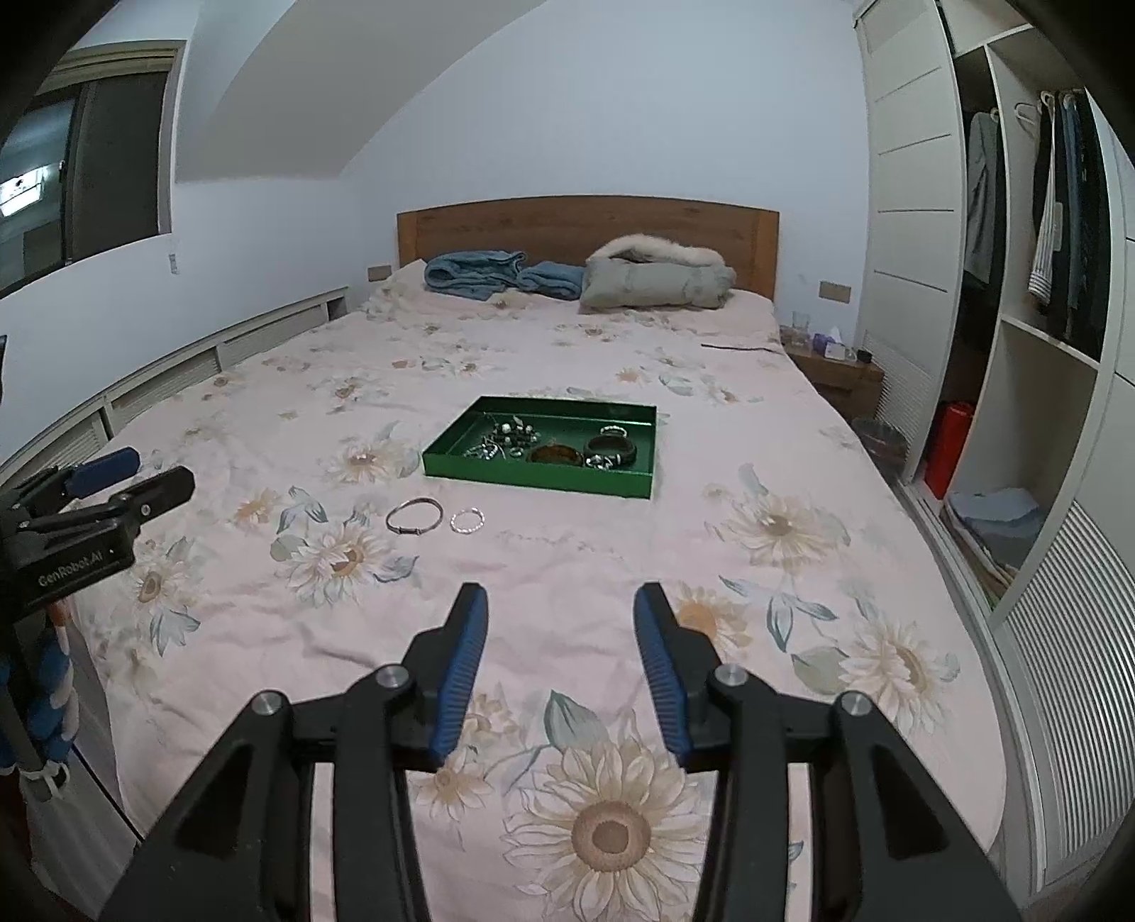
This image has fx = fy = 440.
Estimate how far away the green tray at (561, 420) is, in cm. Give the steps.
Actual size ≈ 31.1 cm
Edge pixels: (444, 431), (654, 453)
Apparent size = sqrt((654 - 444)^2 + (453 - 431)^2) = 211 px
Depth = focal length * actual size / apparent size = 440 * 31.1 / 211 = 64.9 cm
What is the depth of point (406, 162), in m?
1.742
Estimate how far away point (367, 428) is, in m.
0.696
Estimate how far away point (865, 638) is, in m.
0.301
